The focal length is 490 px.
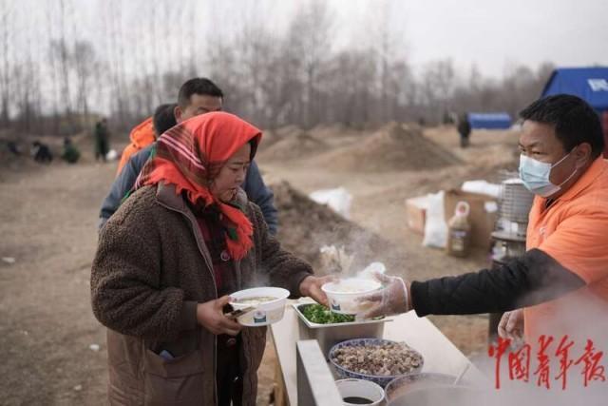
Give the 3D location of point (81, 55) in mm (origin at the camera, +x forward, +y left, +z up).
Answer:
(35031, 15937, 10534)

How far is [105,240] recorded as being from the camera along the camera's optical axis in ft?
5.29

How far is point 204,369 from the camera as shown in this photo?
177 cm

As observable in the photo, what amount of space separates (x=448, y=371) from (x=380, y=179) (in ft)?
51.4

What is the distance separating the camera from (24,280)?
6.51 metres

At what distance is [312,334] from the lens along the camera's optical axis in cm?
222

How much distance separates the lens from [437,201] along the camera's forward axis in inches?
305

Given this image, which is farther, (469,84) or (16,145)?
(469,84)

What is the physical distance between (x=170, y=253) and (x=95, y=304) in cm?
29

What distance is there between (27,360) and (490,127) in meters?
39.3

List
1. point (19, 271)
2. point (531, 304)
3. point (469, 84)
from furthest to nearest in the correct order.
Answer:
point (469, 84) → point (19, 271) → point (531, 304)

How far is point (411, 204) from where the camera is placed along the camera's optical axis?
9.15 m

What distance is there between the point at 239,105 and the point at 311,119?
7.00 metres

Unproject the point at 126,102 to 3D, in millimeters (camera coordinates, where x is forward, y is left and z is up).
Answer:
(37156, 13443, 7641)

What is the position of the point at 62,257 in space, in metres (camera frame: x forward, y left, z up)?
(7.70, 3.80, -0.85)

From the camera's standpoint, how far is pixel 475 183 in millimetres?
8367

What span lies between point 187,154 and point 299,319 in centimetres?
103

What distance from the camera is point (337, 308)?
1.81 m

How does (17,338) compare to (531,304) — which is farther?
(17,338)

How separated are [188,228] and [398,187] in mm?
12033

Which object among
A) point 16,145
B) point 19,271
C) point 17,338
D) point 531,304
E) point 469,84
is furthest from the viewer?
point 469,84

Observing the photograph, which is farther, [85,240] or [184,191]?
[85,240]

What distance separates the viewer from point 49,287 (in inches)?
248
